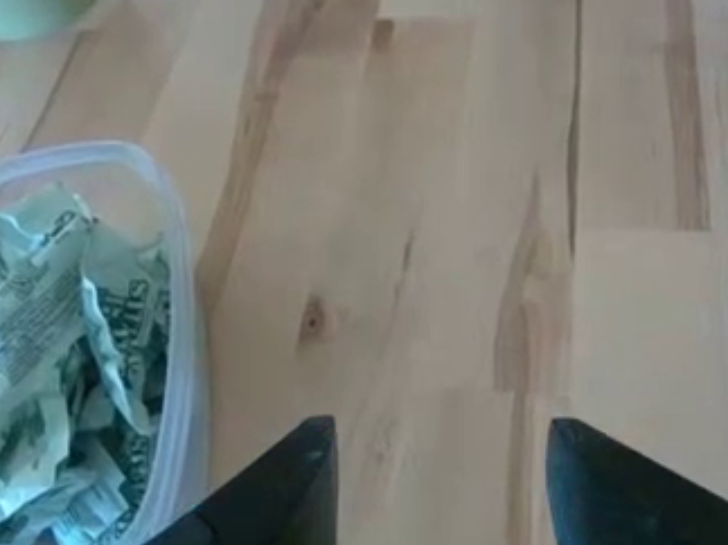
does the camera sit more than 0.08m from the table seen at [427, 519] Yep
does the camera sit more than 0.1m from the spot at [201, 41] Yep
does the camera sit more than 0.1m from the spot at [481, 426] Yep
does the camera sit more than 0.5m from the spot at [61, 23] Nope
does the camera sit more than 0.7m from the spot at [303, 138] Nope
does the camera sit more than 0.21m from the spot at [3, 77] Yep
